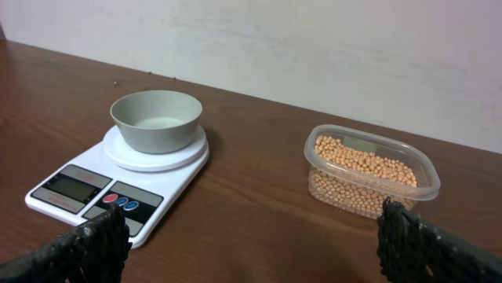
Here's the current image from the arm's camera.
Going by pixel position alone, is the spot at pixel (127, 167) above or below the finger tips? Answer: In the photo, the spot at pixel (127, 167) is above the finger tips.
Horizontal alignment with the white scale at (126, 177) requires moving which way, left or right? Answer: From what I can see, left.
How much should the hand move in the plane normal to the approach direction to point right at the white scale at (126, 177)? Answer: Shift 15.1cm to the left and 9.9cm down.
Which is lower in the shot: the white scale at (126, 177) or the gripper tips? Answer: In the shot, the gripper tips appear lower than the white scale at (126, 177).
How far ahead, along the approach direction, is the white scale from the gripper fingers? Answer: It's 19.1cm.
